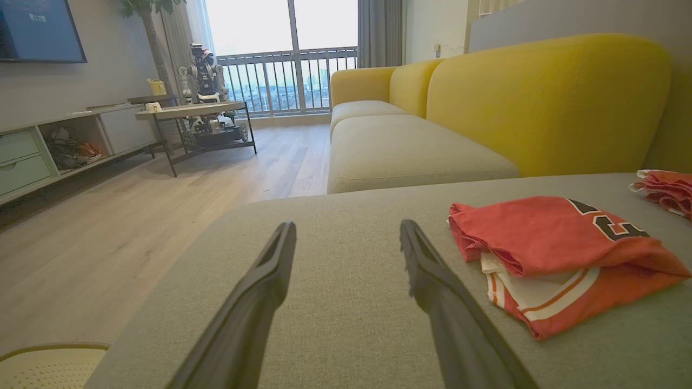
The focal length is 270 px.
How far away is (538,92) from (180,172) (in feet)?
7.44

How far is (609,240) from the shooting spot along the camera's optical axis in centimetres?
27.6

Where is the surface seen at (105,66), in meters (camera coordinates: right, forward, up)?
(-2.198, 2.290, 1.284)

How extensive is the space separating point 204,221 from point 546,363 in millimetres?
1374

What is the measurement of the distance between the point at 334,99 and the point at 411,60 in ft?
3.31

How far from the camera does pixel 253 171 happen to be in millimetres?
1960

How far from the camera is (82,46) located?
2.06m

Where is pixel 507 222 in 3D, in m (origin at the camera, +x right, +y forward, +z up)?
(0.198, 0.319, -0.020)

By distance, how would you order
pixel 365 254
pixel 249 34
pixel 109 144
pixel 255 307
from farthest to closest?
1. pixel 249 34
2. pixel 109 144
3. pixel 365 254
4. pixel 255 307

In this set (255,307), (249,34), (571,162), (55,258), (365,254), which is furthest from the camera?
(249,34)

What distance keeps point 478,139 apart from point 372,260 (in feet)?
3.10

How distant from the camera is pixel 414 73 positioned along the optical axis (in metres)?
1.88

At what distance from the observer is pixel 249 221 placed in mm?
468

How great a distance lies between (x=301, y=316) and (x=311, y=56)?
4.10 metres

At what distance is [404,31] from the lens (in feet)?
10.74

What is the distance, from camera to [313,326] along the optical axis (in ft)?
0.84

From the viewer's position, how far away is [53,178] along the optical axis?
1.53 m

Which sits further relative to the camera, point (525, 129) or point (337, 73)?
point (337, 73)

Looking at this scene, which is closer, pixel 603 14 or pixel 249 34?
pixel 603 14

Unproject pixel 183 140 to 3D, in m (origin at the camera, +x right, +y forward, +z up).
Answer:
(-1.556, 2.490, 0.634)

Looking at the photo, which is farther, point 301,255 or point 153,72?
point 153,72

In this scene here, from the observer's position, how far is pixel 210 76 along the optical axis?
8.425ft

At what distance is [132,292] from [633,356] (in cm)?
116.2
